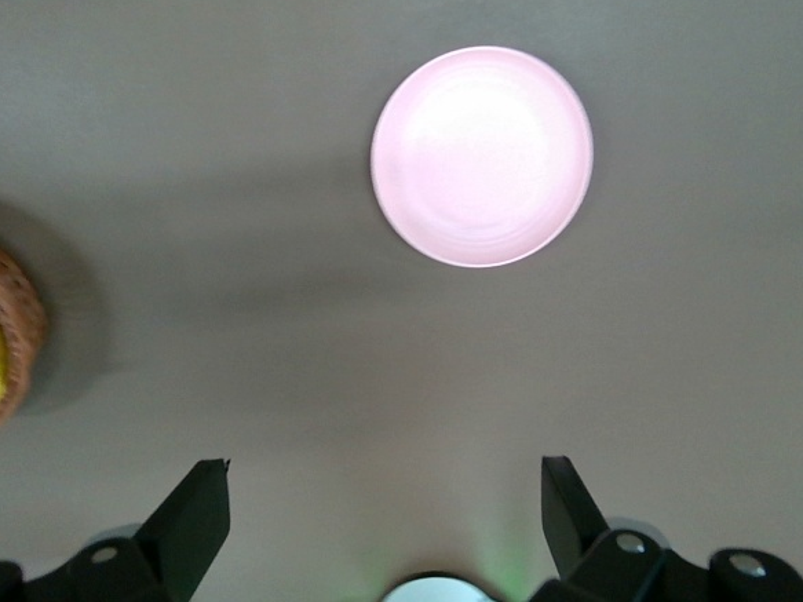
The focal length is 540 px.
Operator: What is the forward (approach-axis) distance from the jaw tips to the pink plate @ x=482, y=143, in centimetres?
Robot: 34 centimetres forward.
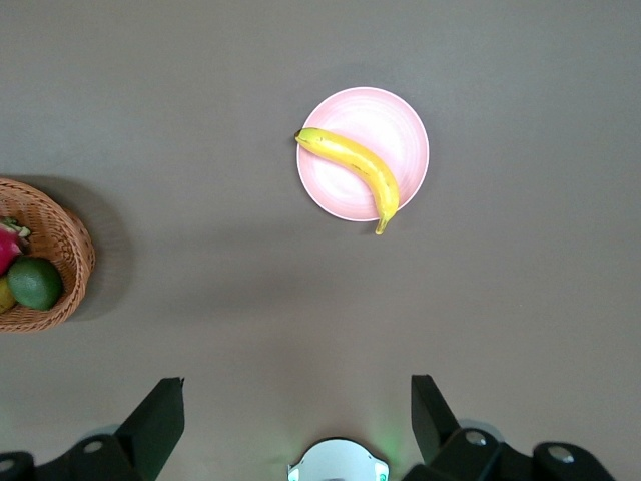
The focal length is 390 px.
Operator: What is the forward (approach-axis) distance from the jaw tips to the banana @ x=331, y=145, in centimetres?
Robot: 41 centimetres forward.
